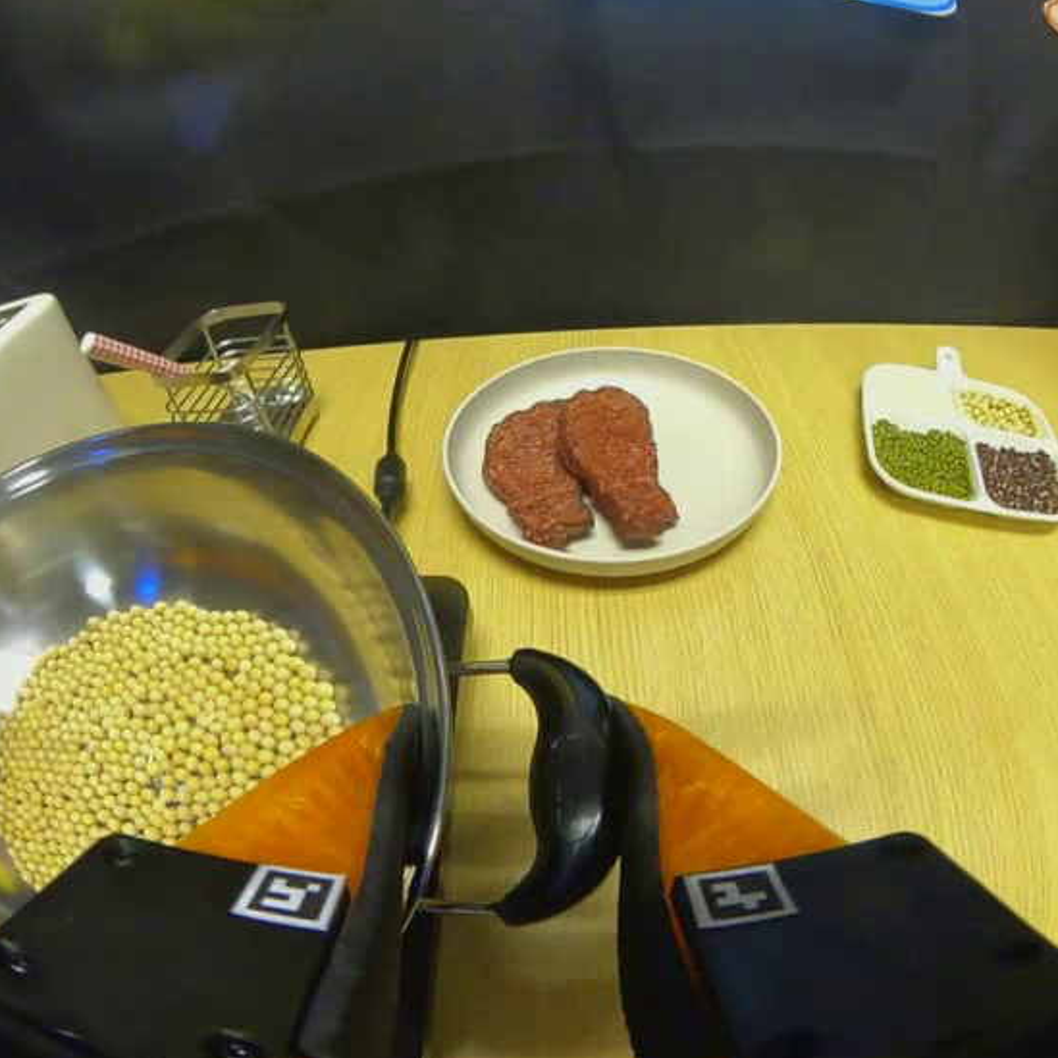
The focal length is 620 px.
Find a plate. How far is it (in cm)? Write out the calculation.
Location: (714, 432)
Edges: (446, 462), (779, 462)
Apparent span = 779 − 446 = 333 px
Physical span ≈ 20.7 cm
Depth = focal length × physical span ÷ apparent span = 620 × 20.7 ÷ 333 = 38.5 cm
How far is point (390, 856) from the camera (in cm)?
7.6
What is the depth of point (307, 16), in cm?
36.6
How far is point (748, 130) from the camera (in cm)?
42.4
